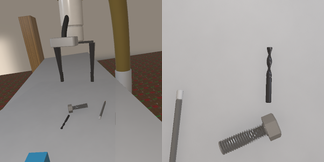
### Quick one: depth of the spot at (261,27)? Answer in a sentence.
The distance from the camera to the spot at (261,27) is 226 millimeters.

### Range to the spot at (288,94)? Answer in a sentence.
The spot at (288,94) sits 218 millimeters from the camera.

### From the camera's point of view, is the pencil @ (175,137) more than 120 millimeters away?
yes

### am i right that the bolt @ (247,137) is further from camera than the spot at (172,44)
no

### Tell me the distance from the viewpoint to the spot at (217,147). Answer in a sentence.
The depth at the spot at (217,147) is 214 millimeters.

